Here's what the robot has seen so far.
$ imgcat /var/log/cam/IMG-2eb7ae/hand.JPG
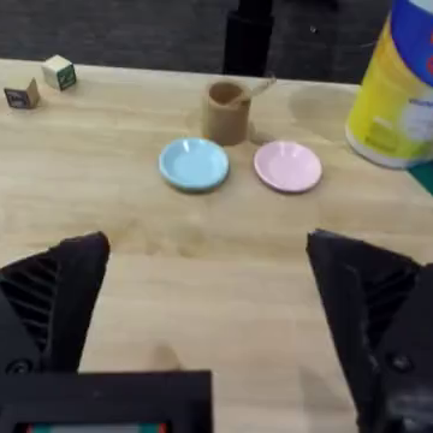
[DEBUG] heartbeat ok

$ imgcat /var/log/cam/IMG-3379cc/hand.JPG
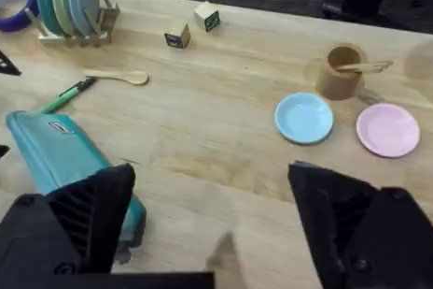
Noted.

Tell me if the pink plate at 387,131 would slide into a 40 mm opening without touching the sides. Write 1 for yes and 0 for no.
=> 0
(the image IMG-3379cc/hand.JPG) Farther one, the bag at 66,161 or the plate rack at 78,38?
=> the plate rack
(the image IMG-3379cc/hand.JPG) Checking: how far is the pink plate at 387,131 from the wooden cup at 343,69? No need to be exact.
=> 103 mm
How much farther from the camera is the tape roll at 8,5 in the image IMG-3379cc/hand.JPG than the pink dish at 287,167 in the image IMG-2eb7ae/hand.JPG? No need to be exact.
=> 140 mm
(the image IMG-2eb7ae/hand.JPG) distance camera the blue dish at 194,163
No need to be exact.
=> 508 mm
